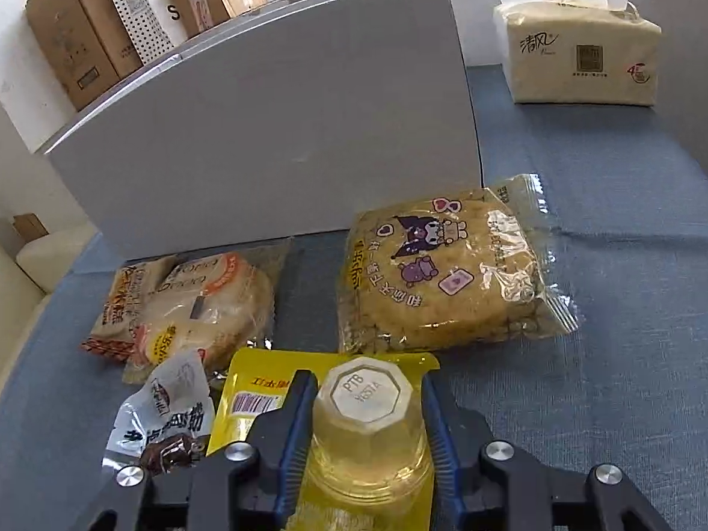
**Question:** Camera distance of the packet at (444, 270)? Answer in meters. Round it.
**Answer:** 0.15 meters.

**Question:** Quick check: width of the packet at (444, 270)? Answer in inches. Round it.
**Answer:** 4 inches.

